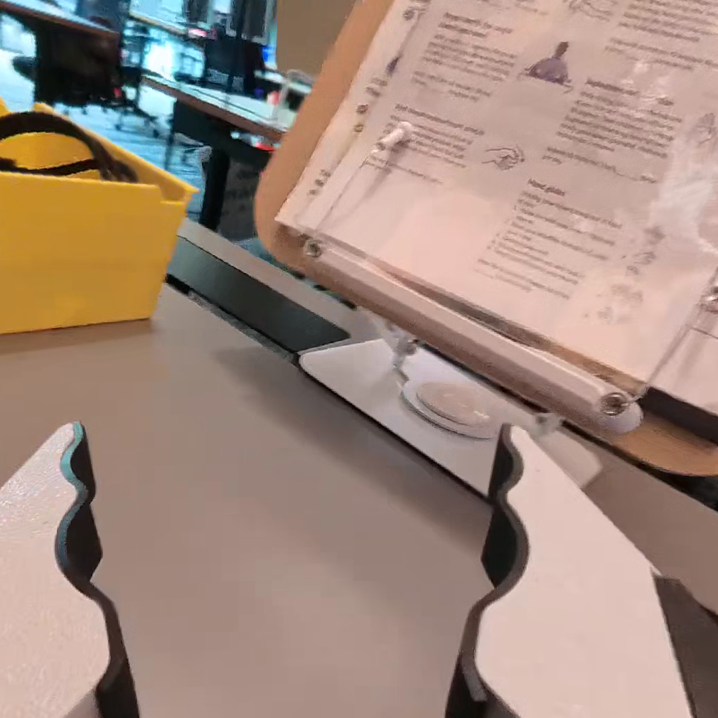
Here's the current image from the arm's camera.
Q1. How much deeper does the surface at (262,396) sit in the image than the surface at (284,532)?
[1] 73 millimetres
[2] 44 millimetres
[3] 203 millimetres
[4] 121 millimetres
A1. [4]

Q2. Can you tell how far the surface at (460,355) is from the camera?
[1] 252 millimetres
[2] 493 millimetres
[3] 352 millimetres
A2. [3]

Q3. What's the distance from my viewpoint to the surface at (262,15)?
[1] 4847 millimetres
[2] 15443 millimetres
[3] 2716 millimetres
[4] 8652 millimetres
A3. [3]

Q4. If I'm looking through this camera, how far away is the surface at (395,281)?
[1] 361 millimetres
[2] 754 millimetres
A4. [1]

